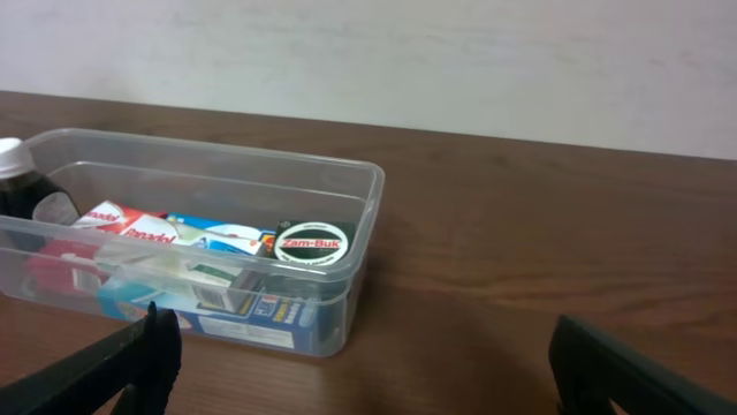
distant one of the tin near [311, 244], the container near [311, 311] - The tin
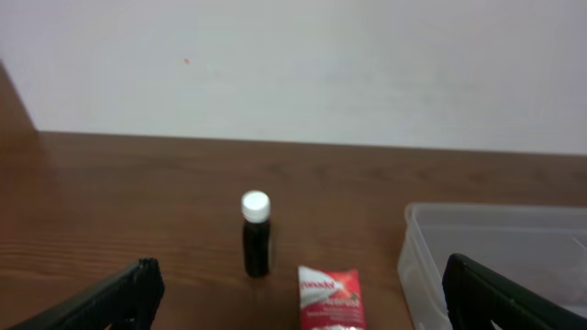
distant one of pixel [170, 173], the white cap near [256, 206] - Pixel [170, 173]
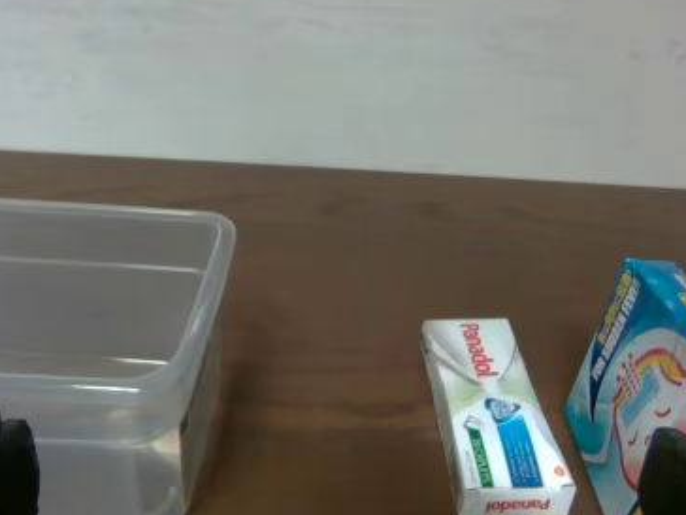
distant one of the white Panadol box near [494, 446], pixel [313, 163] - Pixel [313, 163]
